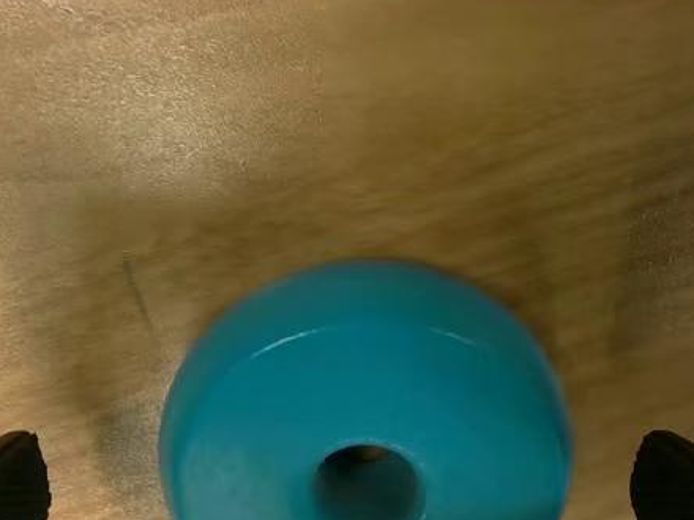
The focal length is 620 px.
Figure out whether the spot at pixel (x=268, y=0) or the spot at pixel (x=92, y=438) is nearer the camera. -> Pretty sure it's the spot at pixel (x=268, y=0).
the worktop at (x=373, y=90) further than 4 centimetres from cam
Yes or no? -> yes
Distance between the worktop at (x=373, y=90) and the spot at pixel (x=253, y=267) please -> Estimated: 3 centimetres.
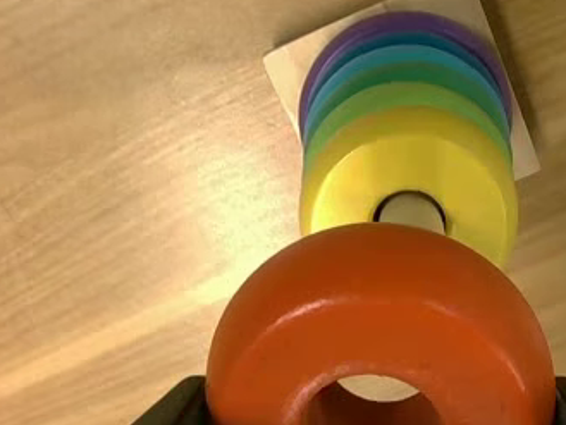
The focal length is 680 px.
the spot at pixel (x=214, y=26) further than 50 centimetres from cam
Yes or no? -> no
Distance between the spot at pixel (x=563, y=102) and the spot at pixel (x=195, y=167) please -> Estimated: 16 centimetres.
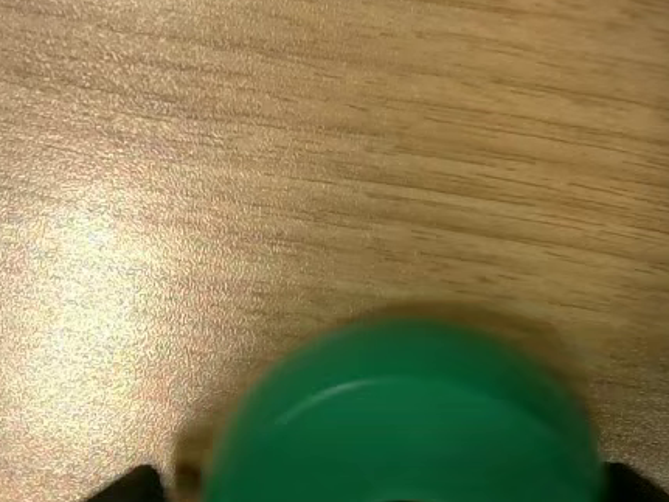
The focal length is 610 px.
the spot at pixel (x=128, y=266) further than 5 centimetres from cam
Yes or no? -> yes
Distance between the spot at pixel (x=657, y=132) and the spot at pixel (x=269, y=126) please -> Estimated: 6 centimetres.
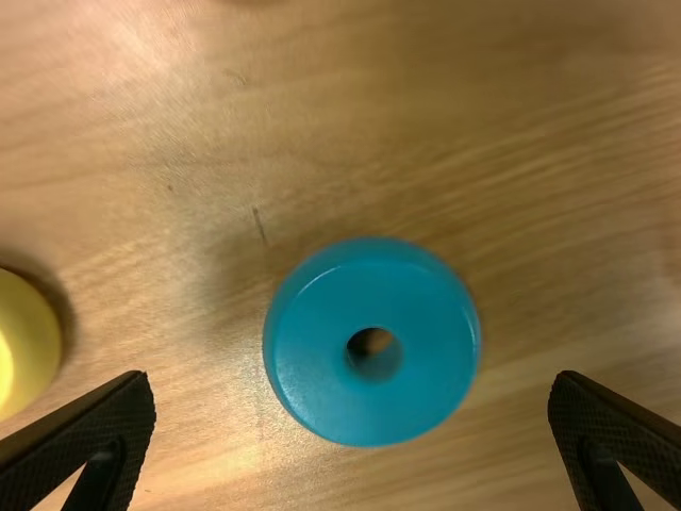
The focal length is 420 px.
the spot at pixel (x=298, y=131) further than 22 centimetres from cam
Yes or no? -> no
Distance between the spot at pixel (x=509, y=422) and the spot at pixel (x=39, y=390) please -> Estimated: 15 centimetres.
